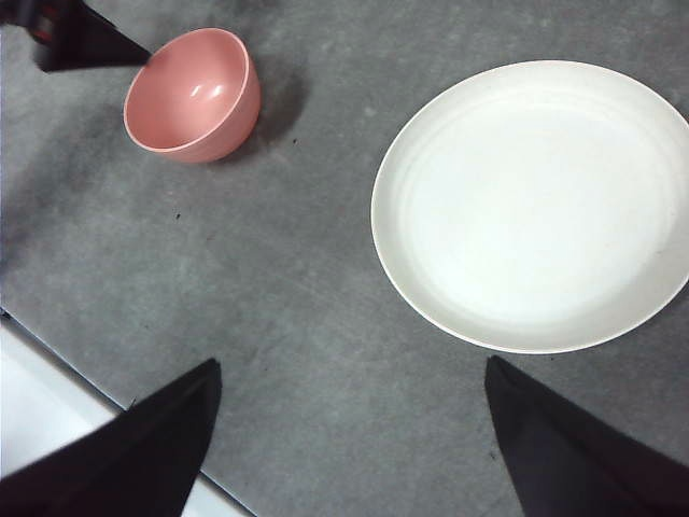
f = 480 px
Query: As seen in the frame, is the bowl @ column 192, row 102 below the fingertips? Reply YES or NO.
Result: NO.
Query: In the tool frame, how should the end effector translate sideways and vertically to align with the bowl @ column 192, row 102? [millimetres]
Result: It's 148 mm to the left and 42 mm up in the gripper's frame.
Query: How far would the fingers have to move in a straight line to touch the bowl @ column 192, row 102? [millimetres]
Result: 398 mm.
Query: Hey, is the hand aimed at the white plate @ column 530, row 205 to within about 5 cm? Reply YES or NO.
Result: NO
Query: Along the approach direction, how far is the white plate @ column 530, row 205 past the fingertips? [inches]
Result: 8.4 in along the approach axis.
